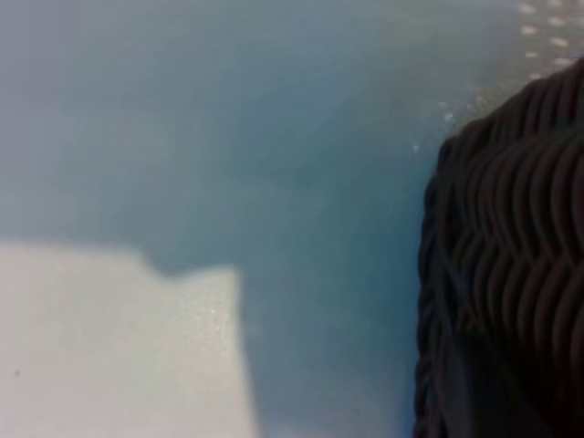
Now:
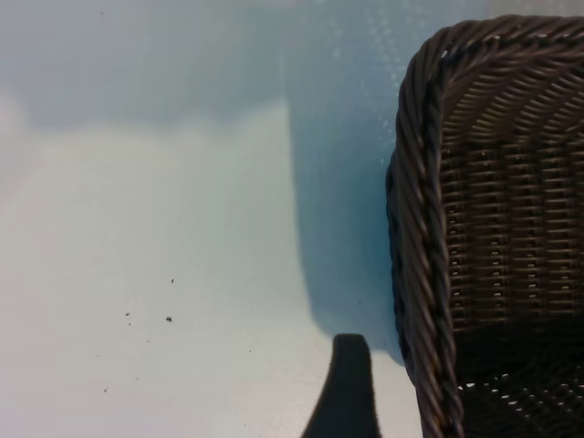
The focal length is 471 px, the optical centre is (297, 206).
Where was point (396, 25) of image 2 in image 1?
out of view
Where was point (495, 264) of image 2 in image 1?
out of view
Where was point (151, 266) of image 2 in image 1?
out of view
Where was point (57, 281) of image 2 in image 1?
out of view
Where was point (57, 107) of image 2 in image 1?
out of view
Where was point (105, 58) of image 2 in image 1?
out of view
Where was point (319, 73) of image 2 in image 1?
out of view
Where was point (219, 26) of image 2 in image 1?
out of view
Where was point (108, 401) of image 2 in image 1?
out of view
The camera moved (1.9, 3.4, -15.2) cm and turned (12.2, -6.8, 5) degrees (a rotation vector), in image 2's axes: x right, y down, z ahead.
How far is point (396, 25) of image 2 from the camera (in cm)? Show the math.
Same point in image 1: out of view, so can't triangulate
Depth: about 31.6 cm
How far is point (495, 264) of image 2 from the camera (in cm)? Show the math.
Same point in image 1: out of view, so can't triangulate
Depth: about 32.2 cm
